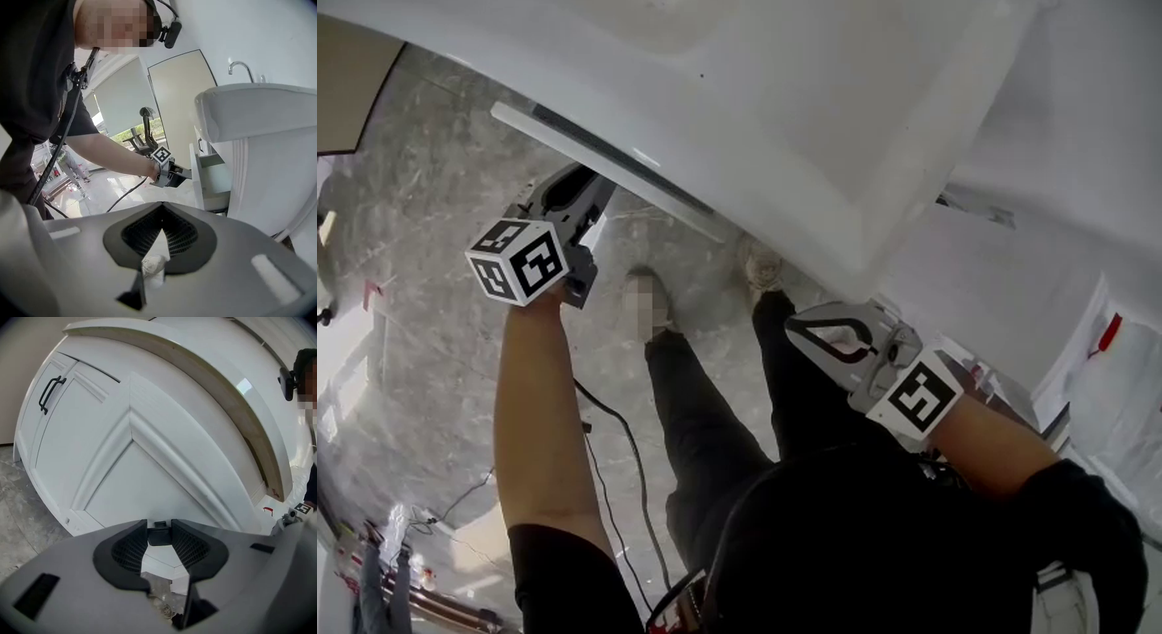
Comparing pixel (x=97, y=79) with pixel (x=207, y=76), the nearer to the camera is pixel (x=207, y=76).
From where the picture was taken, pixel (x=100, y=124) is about 2.73m away.
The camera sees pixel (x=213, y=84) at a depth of 0.95m.
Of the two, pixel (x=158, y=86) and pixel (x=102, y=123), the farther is pixel (x=102, y=123).
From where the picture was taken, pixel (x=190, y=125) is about 1.22m away.
